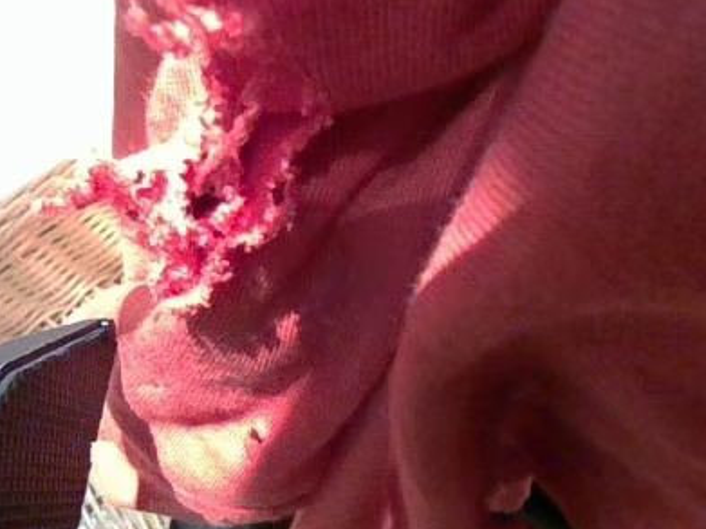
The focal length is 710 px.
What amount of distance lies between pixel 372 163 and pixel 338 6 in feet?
0.06

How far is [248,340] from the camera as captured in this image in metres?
0.09

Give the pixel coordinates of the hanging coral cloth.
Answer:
[557,201]

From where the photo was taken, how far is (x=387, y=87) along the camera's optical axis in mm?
70

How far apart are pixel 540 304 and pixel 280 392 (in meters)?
0.04

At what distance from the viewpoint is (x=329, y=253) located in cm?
8.3

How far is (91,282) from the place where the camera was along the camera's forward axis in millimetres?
318

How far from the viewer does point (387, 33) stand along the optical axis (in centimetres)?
6.8

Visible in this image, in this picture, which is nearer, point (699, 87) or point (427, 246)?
point (699, 87)

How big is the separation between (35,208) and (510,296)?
256mm

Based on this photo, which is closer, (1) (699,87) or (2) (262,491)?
(1) (699,87)

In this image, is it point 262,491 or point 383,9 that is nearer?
point 383,9

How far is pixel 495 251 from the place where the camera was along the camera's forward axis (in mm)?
71

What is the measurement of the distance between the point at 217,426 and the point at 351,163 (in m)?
0.04

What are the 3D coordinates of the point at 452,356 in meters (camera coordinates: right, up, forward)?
(0.011, -0.010, 0.076)

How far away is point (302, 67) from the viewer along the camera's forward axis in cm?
6.9

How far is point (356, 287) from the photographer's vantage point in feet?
0.28

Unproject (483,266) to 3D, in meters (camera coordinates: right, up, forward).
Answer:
(0.013, 0.000, 0.072)
